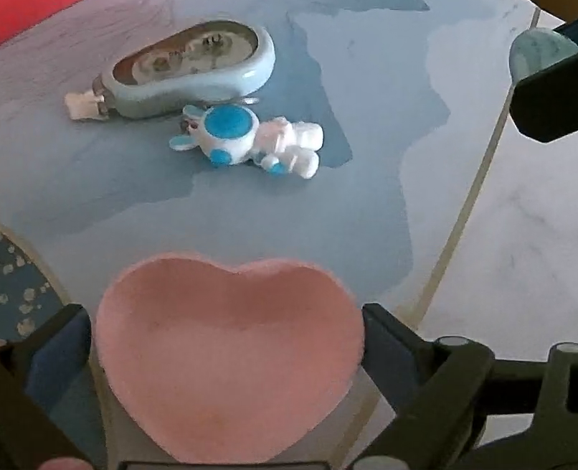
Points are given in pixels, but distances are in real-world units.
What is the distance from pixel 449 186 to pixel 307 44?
108mm

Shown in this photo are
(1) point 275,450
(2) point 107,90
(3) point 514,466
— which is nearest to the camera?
(3) point 514,466

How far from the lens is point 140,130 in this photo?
224 mm

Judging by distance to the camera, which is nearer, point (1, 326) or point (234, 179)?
point (1, 326)

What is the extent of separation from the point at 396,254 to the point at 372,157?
0.048 metres

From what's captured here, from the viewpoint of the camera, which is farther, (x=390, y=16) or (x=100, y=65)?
(x=390, y=16)

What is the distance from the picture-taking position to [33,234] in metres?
0.190

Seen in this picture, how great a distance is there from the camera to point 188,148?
218mm

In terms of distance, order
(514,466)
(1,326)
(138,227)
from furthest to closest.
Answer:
1. (138,227)
2. (1,326)
3. (514,466)

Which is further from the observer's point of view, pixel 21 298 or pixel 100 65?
pixel 100 65

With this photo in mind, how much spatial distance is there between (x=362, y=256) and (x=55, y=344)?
0.113 m

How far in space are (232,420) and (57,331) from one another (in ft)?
0.173

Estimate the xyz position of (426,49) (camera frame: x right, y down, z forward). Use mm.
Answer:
(75, -97, 268)

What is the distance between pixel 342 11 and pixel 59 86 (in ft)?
0.524

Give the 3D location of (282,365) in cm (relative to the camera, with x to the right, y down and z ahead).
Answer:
(-0.1, 3.7, 14.8)

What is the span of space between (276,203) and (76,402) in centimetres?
10.3

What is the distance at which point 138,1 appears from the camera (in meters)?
0.283

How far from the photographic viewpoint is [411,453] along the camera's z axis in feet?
0.220

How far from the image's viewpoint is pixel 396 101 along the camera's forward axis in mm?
243

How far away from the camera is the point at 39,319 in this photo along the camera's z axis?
0.560 ft

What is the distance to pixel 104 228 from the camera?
0.194 m

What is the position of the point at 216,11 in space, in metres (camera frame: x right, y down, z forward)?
(-0.039, -0.123, 0.278)

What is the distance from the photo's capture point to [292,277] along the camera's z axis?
0.160 metres
